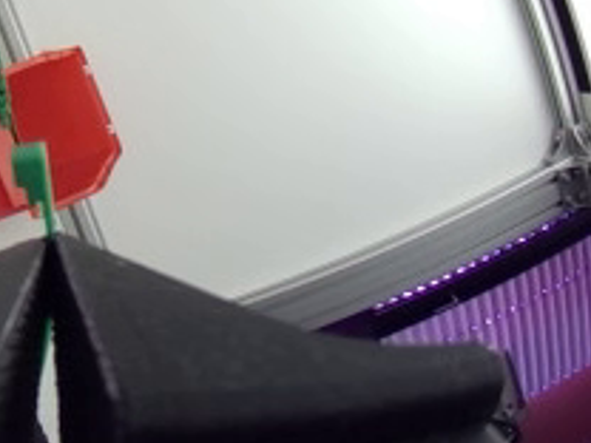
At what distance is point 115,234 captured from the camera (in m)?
0.913

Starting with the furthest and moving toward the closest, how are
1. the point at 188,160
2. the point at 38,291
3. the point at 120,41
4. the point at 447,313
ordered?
the point at 447,313 → the point at 188,160 → the point at 120,41 → the point at 38,291

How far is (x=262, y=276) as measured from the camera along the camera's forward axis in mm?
961

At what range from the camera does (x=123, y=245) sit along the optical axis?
92.0 centimetres

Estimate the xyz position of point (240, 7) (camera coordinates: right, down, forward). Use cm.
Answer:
(-7.0, -29.3, 85.8)

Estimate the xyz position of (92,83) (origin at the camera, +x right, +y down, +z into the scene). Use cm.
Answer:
(-24.6, -16.8, 74.4)

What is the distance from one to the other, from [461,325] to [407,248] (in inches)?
83.64

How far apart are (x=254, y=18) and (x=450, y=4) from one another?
0.297 metres

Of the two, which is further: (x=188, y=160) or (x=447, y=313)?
(x=447, y=313)

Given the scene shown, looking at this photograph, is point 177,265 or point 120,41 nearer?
point 120,41

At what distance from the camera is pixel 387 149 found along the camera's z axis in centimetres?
93.9

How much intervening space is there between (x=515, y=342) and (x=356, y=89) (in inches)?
97.22

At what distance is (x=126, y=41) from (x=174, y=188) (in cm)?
22.1

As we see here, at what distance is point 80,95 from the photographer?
0.735 metres

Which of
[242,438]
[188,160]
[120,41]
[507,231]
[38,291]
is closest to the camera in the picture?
[242,438]

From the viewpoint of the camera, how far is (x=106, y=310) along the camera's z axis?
0.067 m

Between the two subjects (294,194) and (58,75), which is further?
(294,194)

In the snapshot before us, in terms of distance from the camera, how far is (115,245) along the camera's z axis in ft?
3.014

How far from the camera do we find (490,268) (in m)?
2.916

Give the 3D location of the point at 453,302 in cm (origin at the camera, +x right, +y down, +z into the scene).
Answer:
(72.5, 37.7, 285.3)

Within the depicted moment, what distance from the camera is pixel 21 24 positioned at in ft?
2.669

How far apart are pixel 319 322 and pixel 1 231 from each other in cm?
48.8

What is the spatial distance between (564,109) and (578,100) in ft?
0.090
